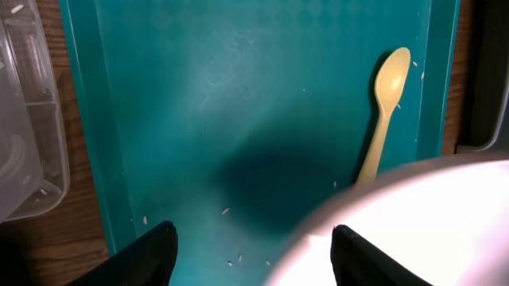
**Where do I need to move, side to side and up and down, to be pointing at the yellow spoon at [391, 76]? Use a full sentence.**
Move 118 mm right and 27 mm up to align with the yellow spoon at [391, 76].

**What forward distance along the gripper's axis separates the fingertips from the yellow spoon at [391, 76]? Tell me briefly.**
153 mm in the pointing direction.

